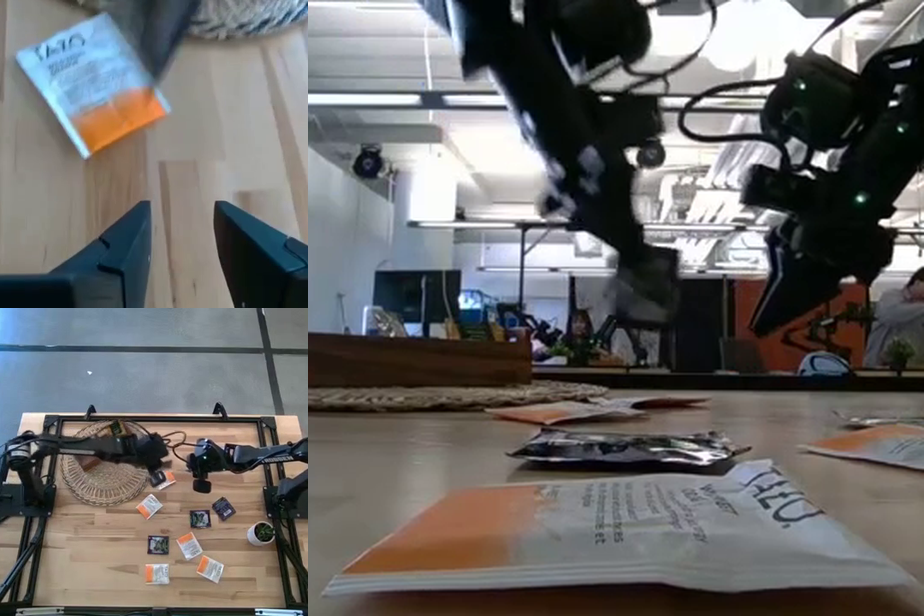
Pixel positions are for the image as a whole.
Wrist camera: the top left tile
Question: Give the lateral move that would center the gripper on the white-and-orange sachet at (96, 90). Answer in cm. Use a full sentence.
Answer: Measured sideways from the fingers, the position of the white-and-orange sachet at (96, 90) is 4.9 centimeters to the left.

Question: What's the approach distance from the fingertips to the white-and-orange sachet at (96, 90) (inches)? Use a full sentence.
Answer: The along-axis distance from the fingertips to the white-and-orange sachet at (96, 90) works out to 3.4 inches.

